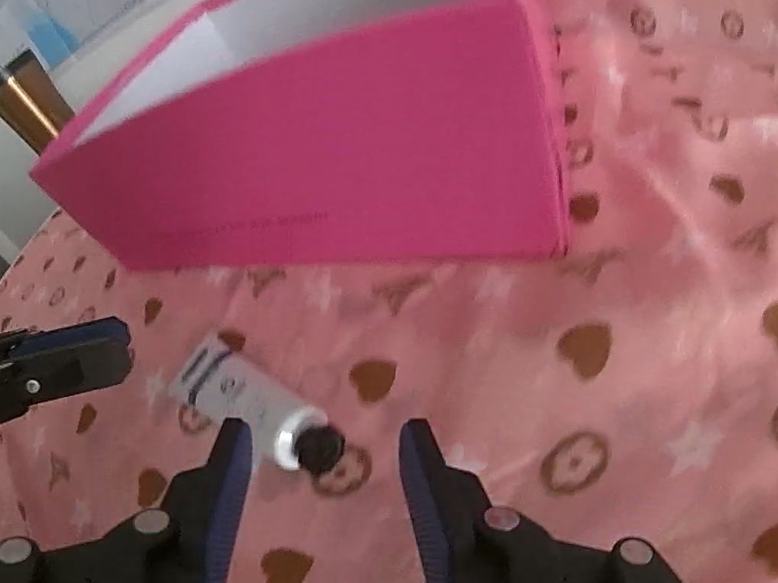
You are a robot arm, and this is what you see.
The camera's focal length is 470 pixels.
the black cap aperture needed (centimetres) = 1.7
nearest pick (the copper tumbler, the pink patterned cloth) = pink patterned cloth
